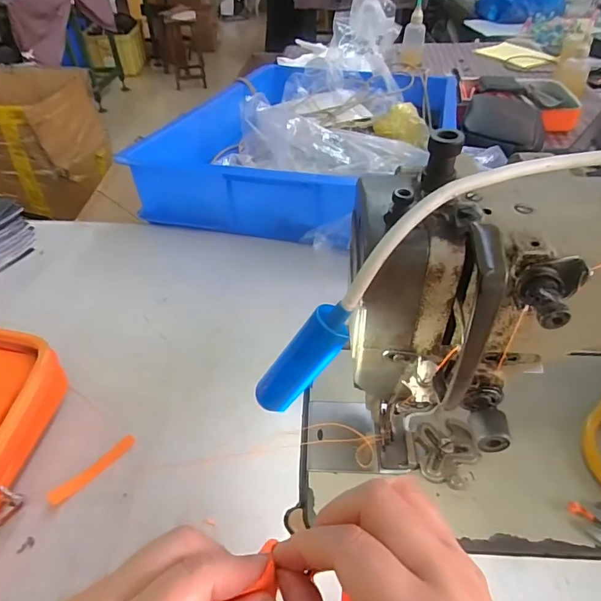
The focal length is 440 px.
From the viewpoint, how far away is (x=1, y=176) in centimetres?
169.4

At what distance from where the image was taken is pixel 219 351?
43.3 centimetres

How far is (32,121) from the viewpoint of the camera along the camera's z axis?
1.62 m

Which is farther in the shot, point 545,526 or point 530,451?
point 530,451

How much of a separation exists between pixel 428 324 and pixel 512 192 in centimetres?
7.8

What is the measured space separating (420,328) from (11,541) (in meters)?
0.32

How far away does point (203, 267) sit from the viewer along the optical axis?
540 mm

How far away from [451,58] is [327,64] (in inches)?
26.12

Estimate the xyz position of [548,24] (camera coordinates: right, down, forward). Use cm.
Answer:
(99.6, -110.4, 179.1)

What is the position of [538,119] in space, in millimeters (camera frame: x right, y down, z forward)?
(443, -337, 829)

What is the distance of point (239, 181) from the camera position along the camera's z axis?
53.3 centimetres

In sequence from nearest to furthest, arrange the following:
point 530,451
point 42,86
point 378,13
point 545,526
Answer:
1. point 545,526
2. point 530,451
3. point 378,13
4. point 42,86

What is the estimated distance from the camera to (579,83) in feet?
3.49

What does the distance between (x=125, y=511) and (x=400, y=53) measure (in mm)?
1486

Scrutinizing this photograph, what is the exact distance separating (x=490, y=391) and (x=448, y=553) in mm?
101

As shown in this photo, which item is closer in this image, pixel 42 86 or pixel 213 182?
pixel 213 182

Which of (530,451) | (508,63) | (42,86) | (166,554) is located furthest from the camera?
(42,86)

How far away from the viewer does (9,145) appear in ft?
5.38

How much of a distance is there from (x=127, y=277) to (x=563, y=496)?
0.48 metres

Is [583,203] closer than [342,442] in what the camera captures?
Yes

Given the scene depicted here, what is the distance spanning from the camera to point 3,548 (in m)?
0.31

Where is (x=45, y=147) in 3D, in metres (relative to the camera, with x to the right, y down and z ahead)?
(-0.942, -0.563, 1.646)

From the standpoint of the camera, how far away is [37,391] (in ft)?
1.12
